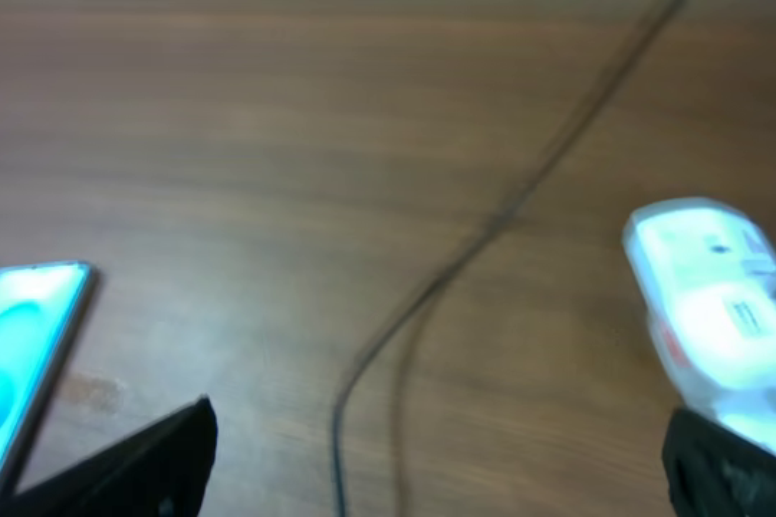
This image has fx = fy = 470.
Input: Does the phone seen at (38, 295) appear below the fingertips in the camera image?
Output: No.
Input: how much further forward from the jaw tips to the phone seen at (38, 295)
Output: 17.6 centimeters more.
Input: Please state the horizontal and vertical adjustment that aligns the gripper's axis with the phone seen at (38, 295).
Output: The sideways and vertical offset from the gripper's axis to the phone seen at (38, 295) is 25.1 centimeters to the left and 6.9 centimeters down.
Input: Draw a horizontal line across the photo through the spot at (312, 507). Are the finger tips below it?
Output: No.
